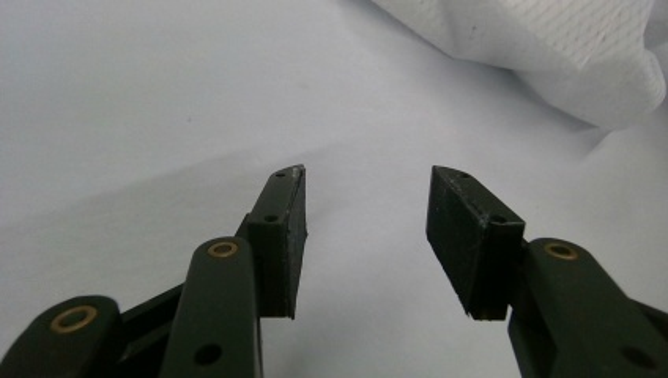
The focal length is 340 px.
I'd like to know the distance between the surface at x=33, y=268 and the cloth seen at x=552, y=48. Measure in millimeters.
~261 mm

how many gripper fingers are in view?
Two fingers

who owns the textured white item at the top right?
The photo doesn't show who owns it, so I can't tell.

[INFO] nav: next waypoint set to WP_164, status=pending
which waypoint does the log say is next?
The log gives the next waypoint as WP_164.

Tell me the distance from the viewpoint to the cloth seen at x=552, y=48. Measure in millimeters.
~197 mm

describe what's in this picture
An open black gripper is over a plain white surface, with a textured white cloth-like item at the top right.

